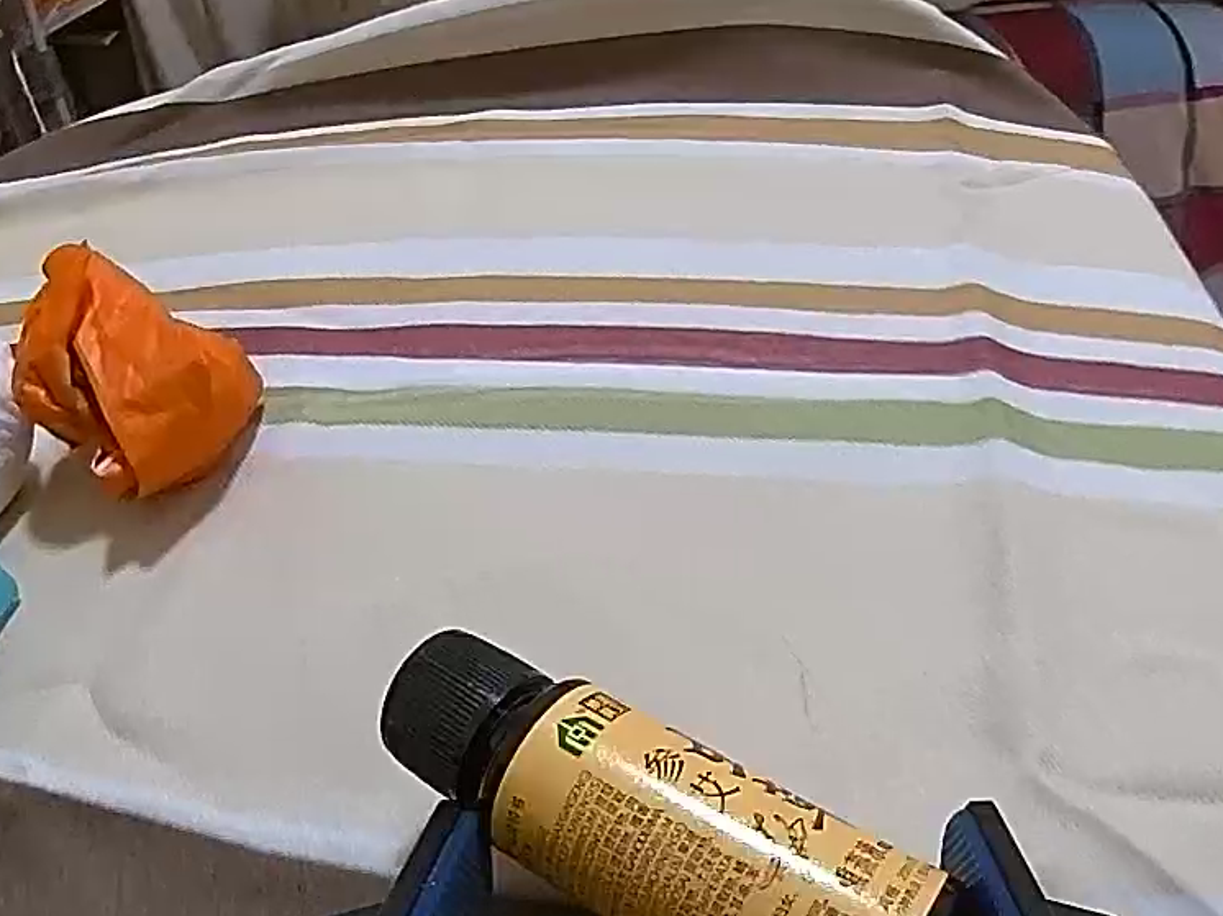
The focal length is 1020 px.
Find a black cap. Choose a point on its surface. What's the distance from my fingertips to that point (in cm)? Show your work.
Where the fingertips would meet: at (728, 855), depth: about 12.9 cm
Black cap: at (456, 682), depth: about 11.8 cm
Ahead = object depth - fingertip depth = 11.8 - 12.9 = -1.1 cm
Right of the fingertips: about -3.3 cm
Down from the fingertips: about -2.4 cm
Distance = sqrt(ahead^2 + right^2 + down^2) = sqrt((-1.1)^2 + (-3.3)^2 + (-2.4)^2) = 4.2 cm
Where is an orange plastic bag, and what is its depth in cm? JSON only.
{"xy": [120, 379], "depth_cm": 16.6}
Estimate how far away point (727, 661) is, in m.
0.153
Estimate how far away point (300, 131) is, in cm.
29.7
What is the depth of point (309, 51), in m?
0.313
